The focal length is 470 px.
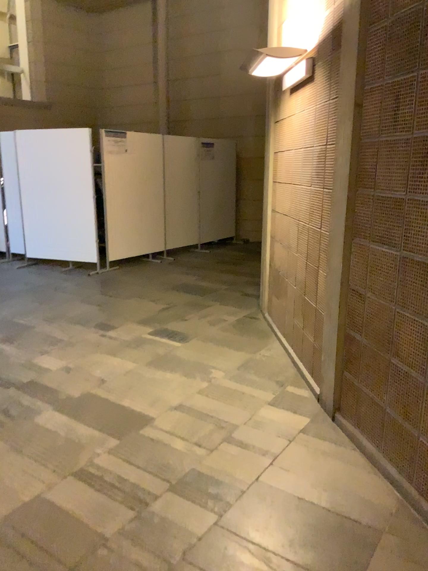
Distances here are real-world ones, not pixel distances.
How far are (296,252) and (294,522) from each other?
6.23ft

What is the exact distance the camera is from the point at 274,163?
13.0 feet

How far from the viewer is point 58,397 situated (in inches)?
120

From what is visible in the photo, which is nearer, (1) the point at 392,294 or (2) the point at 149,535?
(2) the point at 149,535

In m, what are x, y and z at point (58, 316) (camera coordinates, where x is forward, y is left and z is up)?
(4.66, 1.53, -0.37)

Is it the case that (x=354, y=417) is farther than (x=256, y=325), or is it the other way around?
(x=256, y=325)

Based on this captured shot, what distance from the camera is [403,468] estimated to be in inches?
84.1

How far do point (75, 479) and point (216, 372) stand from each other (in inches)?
54.5

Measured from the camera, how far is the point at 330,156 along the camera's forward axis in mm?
2666

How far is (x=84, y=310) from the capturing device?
490 centimetres

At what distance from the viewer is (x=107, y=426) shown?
272cm

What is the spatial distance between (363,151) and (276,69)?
120cm

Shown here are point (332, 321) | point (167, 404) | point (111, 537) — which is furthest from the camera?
point (167, 404)

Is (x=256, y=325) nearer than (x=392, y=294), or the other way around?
(x=392, y=294)

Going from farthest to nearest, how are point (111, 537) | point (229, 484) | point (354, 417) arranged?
1. point (354, 417)
2. point (229, 484)
3. point (111, 537)

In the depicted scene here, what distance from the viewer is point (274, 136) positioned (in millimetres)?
4012

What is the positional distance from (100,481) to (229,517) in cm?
65

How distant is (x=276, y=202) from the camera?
394 centimetres

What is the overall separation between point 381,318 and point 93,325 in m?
2.88

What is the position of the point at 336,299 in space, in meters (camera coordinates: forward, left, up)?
(2.68, -0.70, -0.11)

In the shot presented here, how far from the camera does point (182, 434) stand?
264 centimetres

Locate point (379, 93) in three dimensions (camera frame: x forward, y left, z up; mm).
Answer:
(2176, -763, 853)

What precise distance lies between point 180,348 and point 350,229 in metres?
1.88
